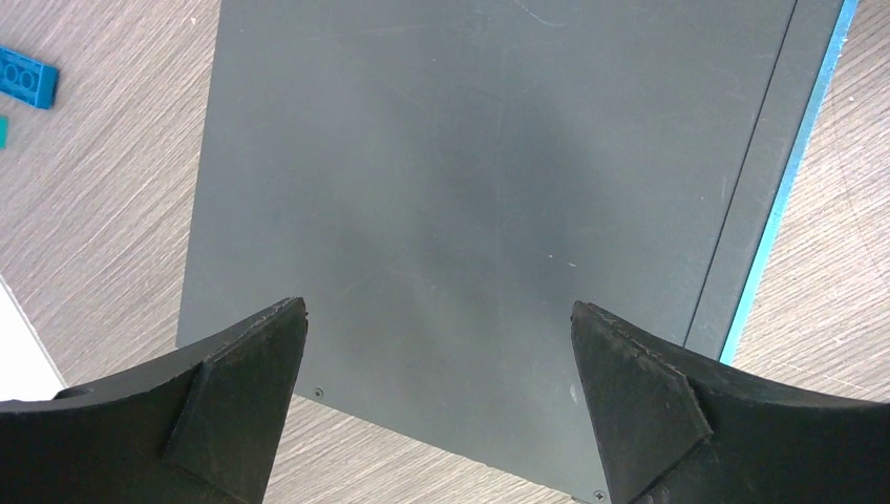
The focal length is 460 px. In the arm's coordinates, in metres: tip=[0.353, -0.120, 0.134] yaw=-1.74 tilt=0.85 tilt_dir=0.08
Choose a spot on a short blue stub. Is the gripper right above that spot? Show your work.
Short blue stub: at (28, 78)
Where the gripper would land: (480, 283)
Error right in the image ≈ -0.345 m
Error up in the image ≈ 0.137 m
Image right, in the arm's axes = (cos(yaw), sin(yaw)) = (cos(-1.74), sin(-1.74)) = (-0.168, -0.986)
Image up, in the arm's axes = (-sin(yaw), cos(yaw)) = (0.986, -0.168)
Move = error right × image right + error up × image up = -0.345 × (-0.168, -0.986) + 0.137 × (0.986, -0.168) = (0.193, 0.317) m
New position = tip + move = (0.353, -0.120) + (0.193, 0.317) = (0.546, 0.197) m
Length of the move = √(0.193² + 0.317²) = 0.371 m
Lined up (within 0.02 m)? 0.371 ≥ 0.02, so no
